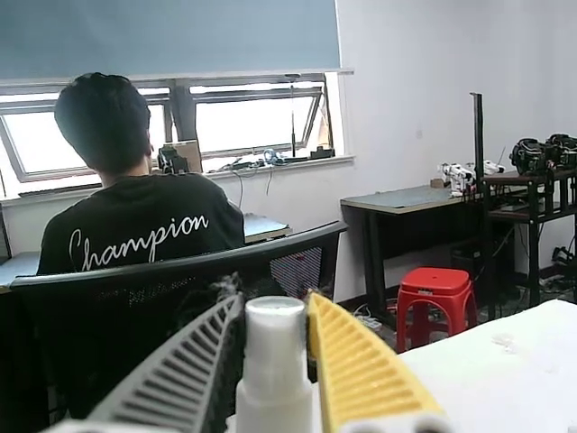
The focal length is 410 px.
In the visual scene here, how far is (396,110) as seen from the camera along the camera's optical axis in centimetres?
240.0

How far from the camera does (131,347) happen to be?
0.657 m

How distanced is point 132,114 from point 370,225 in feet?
5.409

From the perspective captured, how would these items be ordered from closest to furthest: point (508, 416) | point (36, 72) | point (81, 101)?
1. point (508, 416)
2. point (81, 101)
3. point (36, 72)

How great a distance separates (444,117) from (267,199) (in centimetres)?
122.1

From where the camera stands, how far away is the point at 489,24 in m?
2.492

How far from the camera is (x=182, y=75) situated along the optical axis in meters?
1.896

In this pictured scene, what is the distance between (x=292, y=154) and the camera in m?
2.349

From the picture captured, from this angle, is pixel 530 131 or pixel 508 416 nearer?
pixel 508 416

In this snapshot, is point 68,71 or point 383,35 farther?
point 383,35

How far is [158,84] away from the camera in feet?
6.354

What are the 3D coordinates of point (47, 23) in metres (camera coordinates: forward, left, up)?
(1.694, 1.005, 0.815)

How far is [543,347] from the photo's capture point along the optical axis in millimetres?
515

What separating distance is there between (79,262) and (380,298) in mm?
1838

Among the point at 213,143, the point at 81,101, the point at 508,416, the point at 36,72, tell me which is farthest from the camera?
the point at 213,143

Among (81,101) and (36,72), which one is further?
(36,72)

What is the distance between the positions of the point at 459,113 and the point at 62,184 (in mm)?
2268

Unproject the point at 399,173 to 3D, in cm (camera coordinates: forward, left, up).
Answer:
(243.9, -66.6, 27.0)

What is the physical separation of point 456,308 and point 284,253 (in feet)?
4.021

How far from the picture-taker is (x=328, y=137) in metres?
2.407

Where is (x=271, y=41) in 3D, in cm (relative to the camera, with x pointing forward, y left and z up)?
(201.1, 8.3, 87.0)

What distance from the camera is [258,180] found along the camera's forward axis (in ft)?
7.246

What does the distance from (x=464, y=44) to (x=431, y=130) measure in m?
0.545
